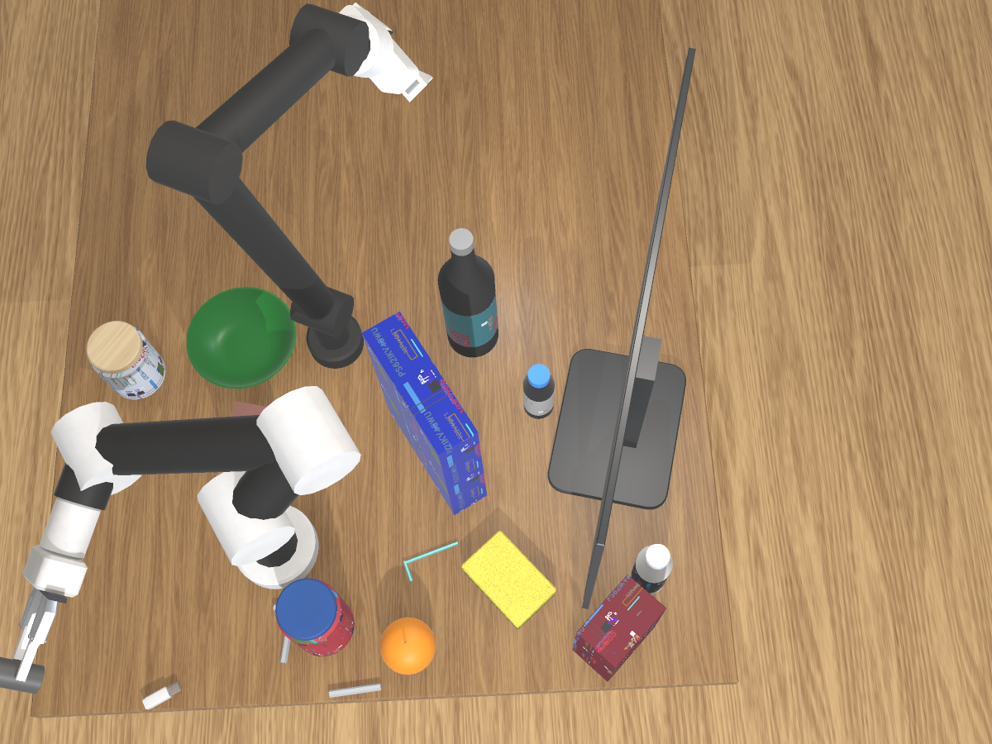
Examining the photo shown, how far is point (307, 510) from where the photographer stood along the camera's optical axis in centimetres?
162.5

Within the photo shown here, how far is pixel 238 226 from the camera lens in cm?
120.6

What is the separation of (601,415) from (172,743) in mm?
1302

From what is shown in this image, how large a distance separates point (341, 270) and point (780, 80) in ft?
5.276

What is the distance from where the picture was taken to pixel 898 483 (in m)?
2.531

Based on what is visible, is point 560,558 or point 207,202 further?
point 560,558

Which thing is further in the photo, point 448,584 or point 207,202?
point 448,584

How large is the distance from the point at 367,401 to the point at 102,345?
37.6cm

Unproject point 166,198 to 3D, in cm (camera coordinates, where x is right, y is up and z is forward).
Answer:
(-51.7, 27.2, 181.3)

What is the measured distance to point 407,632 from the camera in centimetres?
149.4

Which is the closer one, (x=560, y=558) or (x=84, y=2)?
(x=560, y=558)

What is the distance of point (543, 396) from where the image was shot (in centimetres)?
158.1

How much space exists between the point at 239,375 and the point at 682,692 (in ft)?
4.004

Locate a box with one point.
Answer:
[427, 412]

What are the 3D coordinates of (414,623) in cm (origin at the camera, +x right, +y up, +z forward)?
(-10.6, -32.8, 150.6)

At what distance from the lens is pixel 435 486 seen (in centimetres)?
163.2

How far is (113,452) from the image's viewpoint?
4.717 ft

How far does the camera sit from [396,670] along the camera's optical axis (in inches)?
58.99
